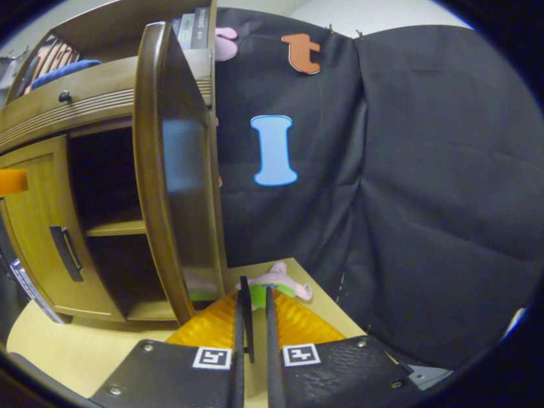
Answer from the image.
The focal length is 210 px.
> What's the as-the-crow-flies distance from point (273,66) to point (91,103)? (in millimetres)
738 millimetres
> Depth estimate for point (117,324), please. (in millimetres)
403 millimetres
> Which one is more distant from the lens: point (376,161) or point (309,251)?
point (309,251)
